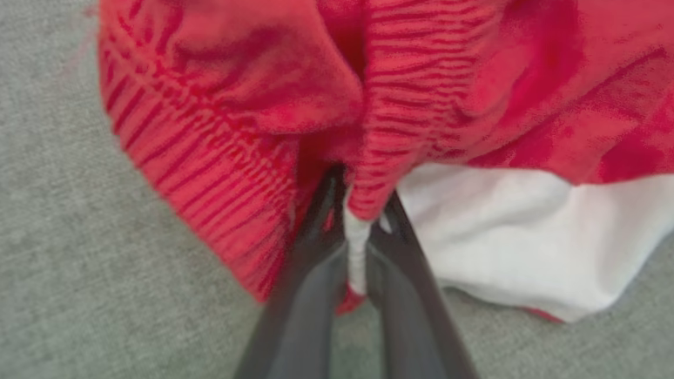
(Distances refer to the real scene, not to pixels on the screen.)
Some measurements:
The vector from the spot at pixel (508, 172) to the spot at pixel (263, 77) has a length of 63 mm.
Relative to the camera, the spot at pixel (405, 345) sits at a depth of 65 mm.
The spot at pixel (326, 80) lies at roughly 68 mm from the camera.
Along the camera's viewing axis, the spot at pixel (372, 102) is 69 mm out.
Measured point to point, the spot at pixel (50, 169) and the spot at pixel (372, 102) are 82 mm apart.
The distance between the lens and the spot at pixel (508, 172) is 100 mm.
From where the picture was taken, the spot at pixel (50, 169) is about 102 mm away.
